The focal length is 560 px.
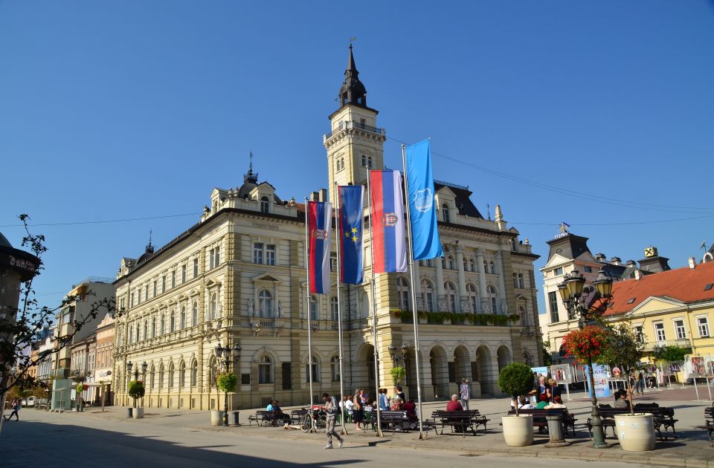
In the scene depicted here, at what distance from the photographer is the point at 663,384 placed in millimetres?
52031

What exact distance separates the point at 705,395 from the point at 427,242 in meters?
25.4

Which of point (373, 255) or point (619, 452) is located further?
point (373, 255)

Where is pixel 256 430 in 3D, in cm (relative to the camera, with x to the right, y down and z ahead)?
(-510, 996, 2838)

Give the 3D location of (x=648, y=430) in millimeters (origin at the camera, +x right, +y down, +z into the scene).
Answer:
(7901, 5325, 15164)

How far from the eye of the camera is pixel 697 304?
5762 cm

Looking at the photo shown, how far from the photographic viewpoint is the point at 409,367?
4825cm

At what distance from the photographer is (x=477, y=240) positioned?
52750 millimetres

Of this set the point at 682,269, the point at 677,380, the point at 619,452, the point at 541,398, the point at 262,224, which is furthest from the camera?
the point at 682,269

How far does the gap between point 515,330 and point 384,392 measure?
2701 cm

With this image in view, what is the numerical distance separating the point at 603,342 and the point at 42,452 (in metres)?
21.1

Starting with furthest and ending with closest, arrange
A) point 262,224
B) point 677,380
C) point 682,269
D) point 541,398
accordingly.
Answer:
point 682,269
point 677,380
point 262,224
point 541,398

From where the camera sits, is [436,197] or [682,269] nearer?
[436,197]

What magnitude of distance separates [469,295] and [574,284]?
33075 mm

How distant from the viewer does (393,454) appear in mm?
18031

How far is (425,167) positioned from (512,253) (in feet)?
138

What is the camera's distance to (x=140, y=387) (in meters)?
46.6

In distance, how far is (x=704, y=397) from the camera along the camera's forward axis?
3544 cm

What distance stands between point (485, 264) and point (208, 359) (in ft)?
86.9

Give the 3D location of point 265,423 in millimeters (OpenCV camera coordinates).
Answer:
(-5077, 10589, 31219)

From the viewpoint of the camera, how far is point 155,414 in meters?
44.7

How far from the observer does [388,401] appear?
29.0 meters

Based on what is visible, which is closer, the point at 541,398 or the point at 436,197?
the point at 541,398
